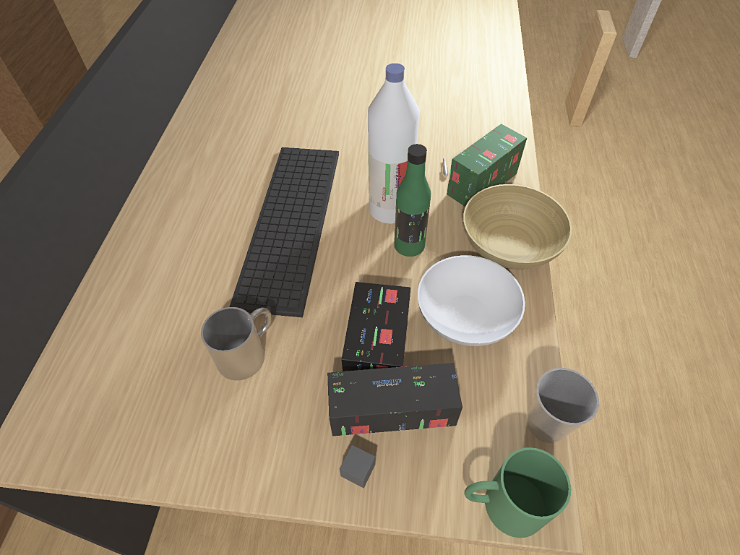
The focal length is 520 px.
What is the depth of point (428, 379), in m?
0.752
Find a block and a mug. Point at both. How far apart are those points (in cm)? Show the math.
Block: at (358, 466), depth ≈ 71.3 cm
Mug: at (231, 335), depth ≈ 86.0 cm
Gap across the image ≈ 27.0 cm
Depth gap = 86.0 - 71.3 = 14.7 cm
Straight-line distance = √(gap across the image² + depth gap²) = √(27.0² + 14.7²) = 30.7 cm
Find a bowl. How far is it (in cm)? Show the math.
Location: (470, 300)
Edges: (418, 300), (524, 300)
Size in the image = 524 - 418 = 106 px
Physical size ≈ 17.8 cm
Distance from the camera = focal length × physical size / size in the image = 520 × 17.8 / 106 = 87.3 cm
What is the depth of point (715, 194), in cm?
204.4
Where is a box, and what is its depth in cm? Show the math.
Location: (485, 163)
Edges: (447, 193), (525, 137)
Size in the image = √((525 - 447)² + (193 - 137)²) = 96 px
Physical size ≈ 18.9 cm
Distance from the camera = focal length × physical size / size in the image = 520 × 18.9 / 96 = 102.4 cm
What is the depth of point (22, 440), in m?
0.776
